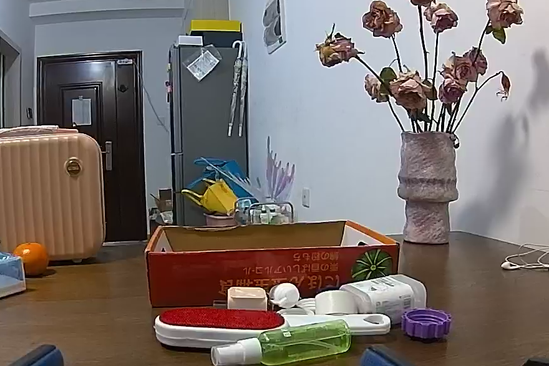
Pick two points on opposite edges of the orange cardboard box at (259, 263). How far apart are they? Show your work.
Physical size ≈ 32.4 cm
Edge pixels: (147, 267), (398, 259)
Size in the image = sqrt((398 - 147)^2 + (267 - 259)^2) = 251 px
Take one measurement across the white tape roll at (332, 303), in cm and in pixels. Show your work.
Physical size ≈ 4.4 cm
Edge pixels: (315, 303), (356, 301)
Size in the image = sqrt((356 - 315)^2 + (303 - 301)^2) = 41 px
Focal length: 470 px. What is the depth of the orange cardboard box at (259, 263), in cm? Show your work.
Depth = focal length * physical size / size in the image = 470 * 32.4 / 251 = 60.7 cm
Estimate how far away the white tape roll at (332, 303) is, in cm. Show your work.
Depth = focal length * physical size / size in the image = 470 * 4.4 / 41 = 50.4 cm
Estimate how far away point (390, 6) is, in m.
1.334
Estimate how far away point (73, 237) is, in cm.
81.5
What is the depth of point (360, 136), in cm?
168.2
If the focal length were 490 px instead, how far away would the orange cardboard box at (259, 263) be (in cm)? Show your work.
Depth = focal length * physical size / size in the image = 490 * 32.4 / 251 = 63.3 cm
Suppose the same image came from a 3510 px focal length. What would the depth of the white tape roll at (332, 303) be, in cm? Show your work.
Depth = focal length * physical size / size in the image = 3510 * 4.4 / 41 = 376.7 cm
